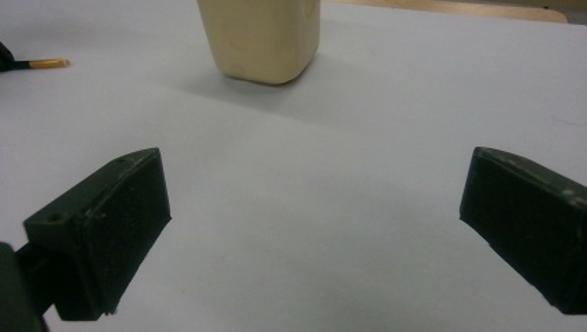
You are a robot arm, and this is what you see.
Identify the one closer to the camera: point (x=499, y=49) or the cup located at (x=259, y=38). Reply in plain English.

That's the cup located at (x=259, y=38).

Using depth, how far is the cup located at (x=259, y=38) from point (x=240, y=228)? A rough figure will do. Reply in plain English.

15 cm

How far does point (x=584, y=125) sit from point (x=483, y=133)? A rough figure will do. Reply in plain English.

Roughly 7 cm.

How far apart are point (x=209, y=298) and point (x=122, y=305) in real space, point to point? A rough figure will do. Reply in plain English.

Straight line: 4 cm.

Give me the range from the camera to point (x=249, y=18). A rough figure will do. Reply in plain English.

The camera is 22 cm from point (x=249, y=18).

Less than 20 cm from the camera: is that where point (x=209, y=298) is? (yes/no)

yes

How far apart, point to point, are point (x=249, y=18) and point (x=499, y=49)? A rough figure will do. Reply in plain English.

Roughly 24 cm in a straight line.

